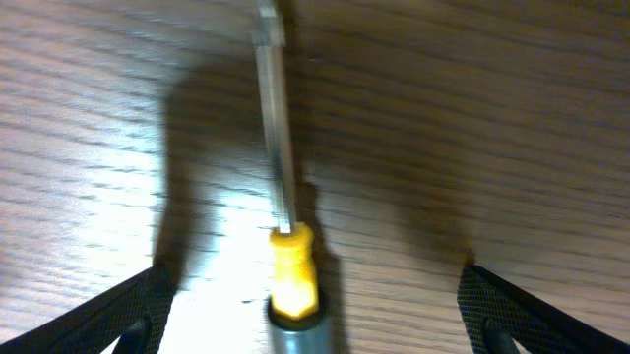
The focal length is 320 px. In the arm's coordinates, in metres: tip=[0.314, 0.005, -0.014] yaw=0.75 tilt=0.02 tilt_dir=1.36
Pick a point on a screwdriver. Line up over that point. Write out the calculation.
Screwdriver: pixel (298, 314)
Going straight down, the gripper lands at: (311, 292)
Gap right in the picture ≈ -0.004 m
Gap up in the picture ≈ 0.003 m
Picture right, in the arm's axes = (cos(yaw), sin(yaw)) = (cos(0.75), sin(0.75)) = (0.732, 0.682)
Picture up, in the arm's axes = (-sin(yaw), cos(yaw)) = (-0.682, 0.732)
Move = gap right × picture right + gap up × picture up = -0.004 × (0.732, 0.682) + 0.003 × (-0.682, 0.732) = (-0.005, -0.001) m
Target = tip + move = (0.314, 0.005) + (-0.005, -0.001) = (0.309, 0.004) m
Length of the move = √((-0.005)² + (-0.001)²) = 0.005 m
Already lined up (within 0.02 m)? 0.005 < 0.02, so yes
